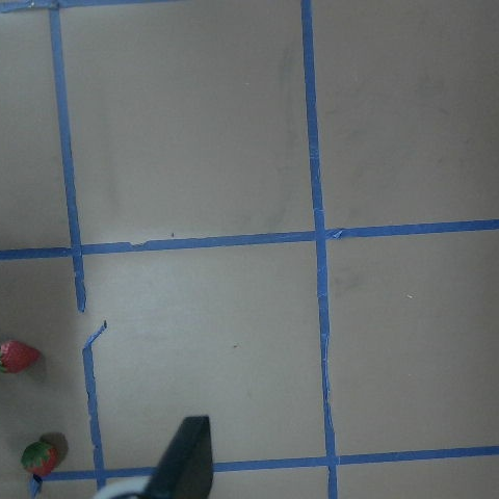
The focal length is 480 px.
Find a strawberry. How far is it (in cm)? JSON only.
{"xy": [16, 356], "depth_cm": 46.9}
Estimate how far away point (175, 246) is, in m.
0.48
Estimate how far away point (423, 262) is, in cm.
48.6
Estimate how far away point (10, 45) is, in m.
0.46
